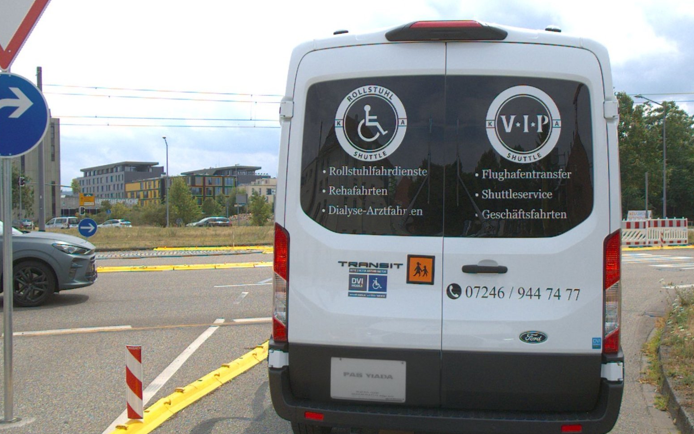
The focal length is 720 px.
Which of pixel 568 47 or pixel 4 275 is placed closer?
pixel 568 47

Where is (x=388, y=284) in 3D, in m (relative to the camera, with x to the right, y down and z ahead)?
(0.22, 0.34, 3.88)

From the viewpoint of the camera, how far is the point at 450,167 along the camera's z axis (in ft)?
12.4

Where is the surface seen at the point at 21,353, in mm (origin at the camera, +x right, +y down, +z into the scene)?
(-3588, 1434, 8090)

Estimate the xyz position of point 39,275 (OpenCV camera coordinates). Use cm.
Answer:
(-496, 90, 1182)

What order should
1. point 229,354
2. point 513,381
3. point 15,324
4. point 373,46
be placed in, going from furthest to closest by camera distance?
point 15,324 > point 229,354 > point 373,46 > point 513,381

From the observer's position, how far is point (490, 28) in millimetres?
3829

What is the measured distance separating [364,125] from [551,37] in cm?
112

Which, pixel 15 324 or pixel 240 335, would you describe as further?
pixel 15 324

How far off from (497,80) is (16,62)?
361cm

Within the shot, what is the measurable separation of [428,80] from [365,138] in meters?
0.45

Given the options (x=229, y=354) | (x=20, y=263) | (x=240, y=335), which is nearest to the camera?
(x=229, y=354)

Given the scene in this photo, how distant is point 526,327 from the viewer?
3.69m

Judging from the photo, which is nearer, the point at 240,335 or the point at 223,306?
the point at 240,335

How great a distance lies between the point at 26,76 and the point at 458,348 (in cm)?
398

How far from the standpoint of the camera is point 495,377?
3.69 metres

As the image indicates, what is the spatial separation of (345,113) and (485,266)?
43.0 inches

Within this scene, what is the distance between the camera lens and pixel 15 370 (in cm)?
719

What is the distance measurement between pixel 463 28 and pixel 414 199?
898 mm

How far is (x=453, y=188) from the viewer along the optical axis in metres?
3.76

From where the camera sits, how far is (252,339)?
342 inches

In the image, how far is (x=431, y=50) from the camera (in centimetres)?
395

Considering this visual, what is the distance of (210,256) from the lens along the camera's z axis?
74.4 feet
